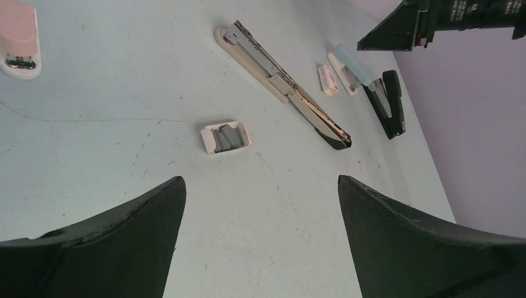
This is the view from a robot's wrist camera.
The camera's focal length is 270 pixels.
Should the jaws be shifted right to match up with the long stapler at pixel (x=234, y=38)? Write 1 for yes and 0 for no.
0
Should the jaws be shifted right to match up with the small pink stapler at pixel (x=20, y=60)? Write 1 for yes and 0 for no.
0
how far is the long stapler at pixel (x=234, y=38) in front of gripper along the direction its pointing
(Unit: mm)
295 mm
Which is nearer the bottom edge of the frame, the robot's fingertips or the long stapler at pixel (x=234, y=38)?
the robot's fingertips
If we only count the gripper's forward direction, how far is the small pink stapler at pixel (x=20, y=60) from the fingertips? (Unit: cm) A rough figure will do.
12 cm
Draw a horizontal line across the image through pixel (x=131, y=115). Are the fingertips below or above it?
below
